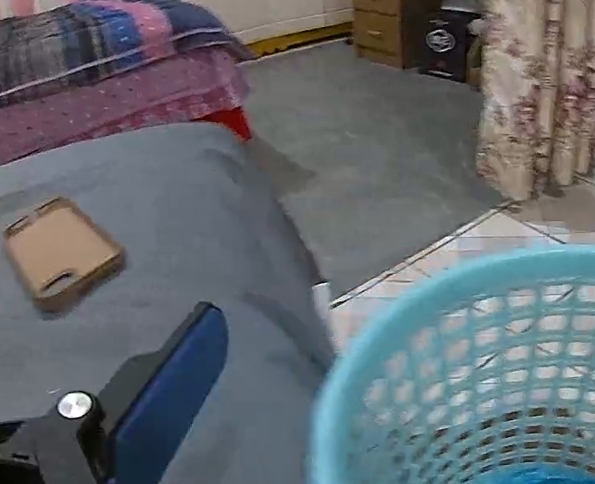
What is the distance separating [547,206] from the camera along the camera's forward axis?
1.139 metres

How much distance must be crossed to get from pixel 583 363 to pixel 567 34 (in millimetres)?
909

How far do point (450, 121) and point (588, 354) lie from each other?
1.501 meters

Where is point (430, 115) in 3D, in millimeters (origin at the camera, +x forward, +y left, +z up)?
(1725, -487, 468)

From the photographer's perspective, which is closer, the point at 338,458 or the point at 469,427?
the point at 338,458

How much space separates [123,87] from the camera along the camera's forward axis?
1.201 metres

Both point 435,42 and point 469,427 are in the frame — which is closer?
point 469,427

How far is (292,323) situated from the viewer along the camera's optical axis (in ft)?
1.031

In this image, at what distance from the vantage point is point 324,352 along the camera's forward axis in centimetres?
33.3

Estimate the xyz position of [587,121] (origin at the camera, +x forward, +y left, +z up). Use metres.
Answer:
(1.047, -0.723, 0.293)

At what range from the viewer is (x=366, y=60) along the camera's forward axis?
243.3 cm

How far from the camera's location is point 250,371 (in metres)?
0.250

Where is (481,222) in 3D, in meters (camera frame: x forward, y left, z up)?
(1.136, -0.445, 0.041)

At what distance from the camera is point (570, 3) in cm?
85.7

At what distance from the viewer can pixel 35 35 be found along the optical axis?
4.057 feet

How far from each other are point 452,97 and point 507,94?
37.35 inches

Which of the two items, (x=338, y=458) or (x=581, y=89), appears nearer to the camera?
(x=338, y=458)

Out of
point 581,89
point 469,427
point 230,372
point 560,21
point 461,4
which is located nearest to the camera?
point 230,372

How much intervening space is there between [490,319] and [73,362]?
25.4cm

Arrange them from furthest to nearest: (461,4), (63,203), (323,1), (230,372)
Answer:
(323,1)
(461,4)
(63,203)
(230,372)

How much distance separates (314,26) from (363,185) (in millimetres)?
1891

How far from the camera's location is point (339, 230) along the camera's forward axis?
1.219m

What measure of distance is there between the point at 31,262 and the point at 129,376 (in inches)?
12.41
